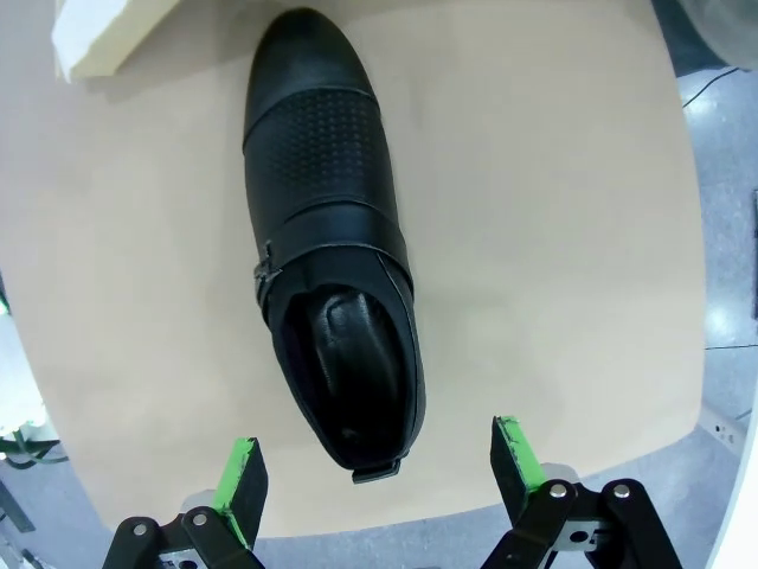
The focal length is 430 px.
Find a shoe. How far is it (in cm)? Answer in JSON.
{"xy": [333, 273], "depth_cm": 17.6}
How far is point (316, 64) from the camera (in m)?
0.213
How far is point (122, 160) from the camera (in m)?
0.268
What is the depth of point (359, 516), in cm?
32.3
